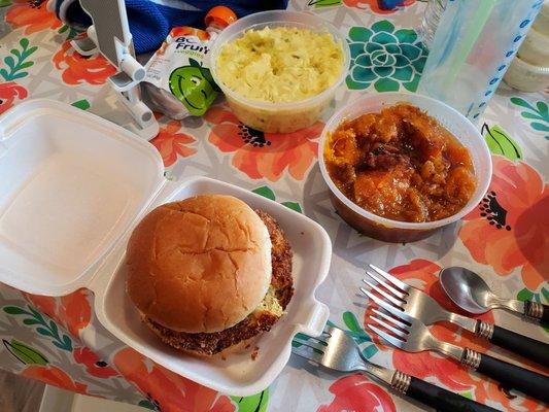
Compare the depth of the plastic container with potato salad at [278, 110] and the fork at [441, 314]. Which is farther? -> The plastic container with potato salad sits farther back.
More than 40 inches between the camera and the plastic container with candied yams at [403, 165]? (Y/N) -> N.
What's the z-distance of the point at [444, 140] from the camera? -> Looks like 20.2 inches.
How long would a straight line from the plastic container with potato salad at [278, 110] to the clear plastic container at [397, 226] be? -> Looks like 5.4 inches.
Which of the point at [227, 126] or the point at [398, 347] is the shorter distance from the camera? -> The point at [398, 347] is closest.
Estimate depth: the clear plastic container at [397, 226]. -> 18.7 inches.
